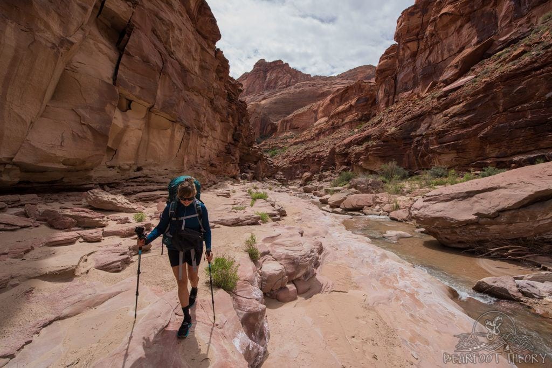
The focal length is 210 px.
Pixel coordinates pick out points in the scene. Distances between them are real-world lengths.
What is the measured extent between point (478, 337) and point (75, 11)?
35.4 ft

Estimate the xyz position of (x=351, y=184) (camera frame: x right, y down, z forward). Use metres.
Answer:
(7.65, 0.00, 20.83)

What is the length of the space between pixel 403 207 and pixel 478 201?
5.88m

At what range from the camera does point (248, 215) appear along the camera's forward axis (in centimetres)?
677

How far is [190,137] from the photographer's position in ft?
38.1

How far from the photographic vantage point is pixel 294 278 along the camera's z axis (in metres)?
3.94

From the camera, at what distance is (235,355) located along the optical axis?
2045 mm

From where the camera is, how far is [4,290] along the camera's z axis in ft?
7.30

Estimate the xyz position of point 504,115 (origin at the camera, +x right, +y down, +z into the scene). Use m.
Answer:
(17.27, -5.18, 15.59)

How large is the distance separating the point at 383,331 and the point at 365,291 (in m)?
0.93

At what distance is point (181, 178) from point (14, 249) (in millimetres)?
2822

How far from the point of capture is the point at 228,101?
762 inches

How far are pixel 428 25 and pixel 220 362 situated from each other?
4138 centimetres

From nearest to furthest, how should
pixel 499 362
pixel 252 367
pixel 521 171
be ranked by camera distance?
pixel 252 367 → pixel 499 362 → pixel 521 171

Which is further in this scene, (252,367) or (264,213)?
(264,213)

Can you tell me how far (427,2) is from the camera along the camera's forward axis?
29828 mm

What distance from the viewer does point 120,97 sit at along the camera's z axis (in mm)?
7449

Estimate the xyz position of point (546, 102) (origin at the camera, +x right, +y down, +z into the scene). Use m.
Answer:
(18.26, -5.49, 13.90)

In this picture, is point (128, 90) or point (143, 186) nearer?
point (128, 90)

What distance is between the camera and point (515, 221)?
5895mm

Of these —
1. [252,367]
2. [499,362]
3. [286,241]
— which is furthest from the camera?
[286,241]

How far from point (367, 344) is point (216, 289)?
221 centimetres
